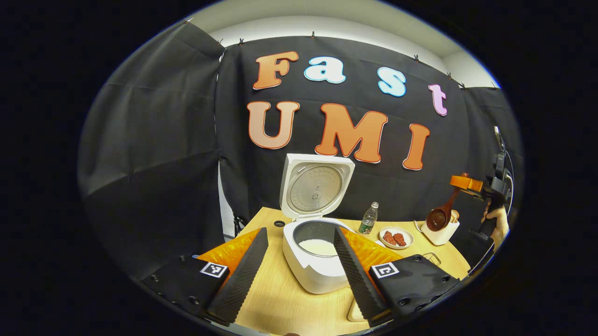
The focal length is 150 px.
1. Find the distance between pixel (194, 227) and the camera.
I'd say 69.4 centimeters.
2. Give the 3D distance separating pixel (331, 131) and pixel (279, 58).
Best guess: 65.0 centimeters.
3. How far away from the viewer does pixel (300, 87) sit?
71.6 centimeters or so.
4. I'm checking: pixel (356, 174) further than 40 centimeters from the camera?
Yes.
